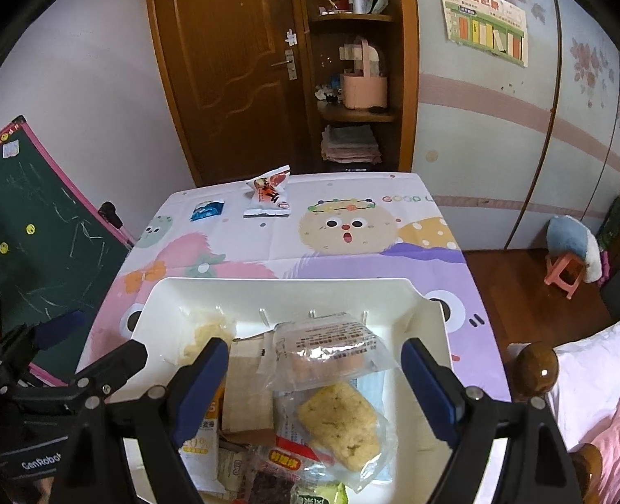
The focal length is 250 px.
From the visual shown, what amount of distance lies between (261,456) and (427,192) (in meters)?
0.545

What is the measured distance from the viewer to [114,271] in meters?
0.597

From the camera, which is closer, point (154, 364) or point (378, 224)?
point (154, 364)

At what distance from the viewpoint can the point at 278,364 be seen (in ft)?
0.617

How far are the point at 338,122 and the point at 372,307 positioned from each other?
1.339 m

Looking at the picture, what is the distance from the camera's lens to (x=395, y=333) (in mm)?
277

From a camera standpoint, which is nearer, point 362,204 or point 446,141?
point 362,204

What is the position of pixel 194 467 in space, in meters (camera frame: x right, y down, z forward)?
(-0.112, 0.201, 0.152)

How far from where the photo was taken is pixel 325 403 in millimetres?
185

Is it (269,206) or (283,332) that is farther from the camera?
(269,206)

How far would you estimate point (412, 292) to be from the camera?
0.242 meters

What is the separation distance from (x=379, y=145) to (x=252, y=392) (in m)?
1.198

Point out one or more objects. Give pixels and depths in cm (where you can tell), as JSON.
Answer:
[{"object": "clear pack", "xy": [330, 350]}, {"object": "yellow cake", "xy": [338, 424], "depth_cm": 17.0}, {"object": "bin", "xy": [273, 287], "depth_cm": 26.1}, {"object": "white-and-orange bag", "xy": [269, 194], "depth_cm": 45.9}, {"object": "tablecloth", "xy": [252, 244], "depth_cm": 42.8}, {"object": "blue packet", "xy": [207, 210], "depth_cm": 52.9}]

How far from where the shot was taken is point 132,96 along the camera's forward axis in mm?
889

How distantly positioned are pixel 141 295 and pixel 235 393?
28.3 centimetres

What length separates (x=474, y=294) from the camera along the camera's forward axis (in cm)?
30.4

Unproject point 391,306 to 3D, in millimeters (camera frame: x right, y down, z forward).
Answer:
(89, 59, 261)

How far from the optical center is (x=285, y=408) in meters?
0.202
